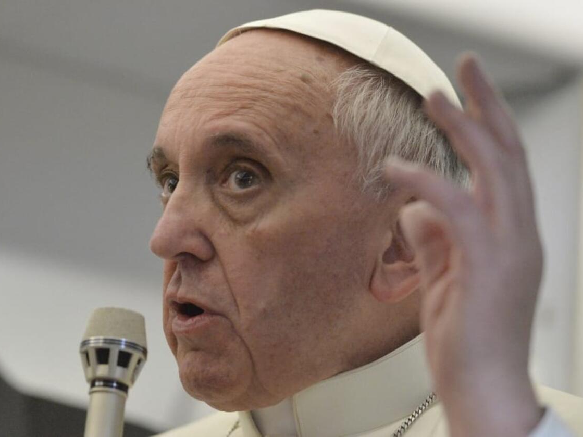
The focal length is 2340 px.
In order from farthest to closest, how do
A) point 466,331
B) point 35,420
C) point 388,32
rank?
1. point 35,420
2. point 388,32
3. point 466,331

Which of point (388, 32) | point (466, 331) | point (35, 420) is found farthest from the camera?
point (35, 420)

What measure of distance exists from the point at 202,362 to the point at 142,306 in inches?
184

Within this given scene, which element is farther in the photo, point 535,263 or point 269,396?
point 269,396

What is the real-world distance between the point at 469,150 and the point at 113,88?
6.44 metres

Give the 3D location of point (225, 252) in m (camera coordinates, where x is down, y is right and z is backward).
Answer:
(0.06, -0.12, -4.44)

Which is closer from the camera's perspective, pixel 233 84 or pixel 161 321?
pixel 233 84

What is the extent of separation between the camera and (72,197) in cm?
908

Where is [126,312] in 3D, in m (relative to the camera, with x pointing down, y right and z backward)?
(0.18, -0.31, -4.37)

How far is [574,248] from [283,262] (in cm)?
421

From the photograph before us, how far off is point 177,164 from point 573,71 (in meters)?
4.28

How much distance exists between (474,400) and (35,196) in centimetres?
626

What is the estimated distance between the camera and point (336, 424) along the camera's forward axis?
4781 millimetres

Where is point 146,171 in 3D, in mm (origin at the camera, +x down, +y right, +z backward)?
(-184, -562, -9070)

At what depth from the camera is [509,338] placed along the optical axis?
114 inches

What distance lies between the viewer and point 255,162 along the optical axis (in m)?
4.56

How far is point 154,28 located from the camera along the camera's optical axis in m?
8.94

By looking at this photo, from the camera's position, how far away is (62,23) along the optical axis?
894 cm

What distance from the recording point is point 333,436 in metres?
4.80

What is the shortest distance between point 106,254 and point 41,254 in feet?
0.84

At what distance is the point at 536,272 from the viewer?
2.92 metres

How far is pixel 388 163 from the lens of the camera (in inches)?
117

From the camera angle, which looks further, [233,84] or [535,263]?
[233,84]
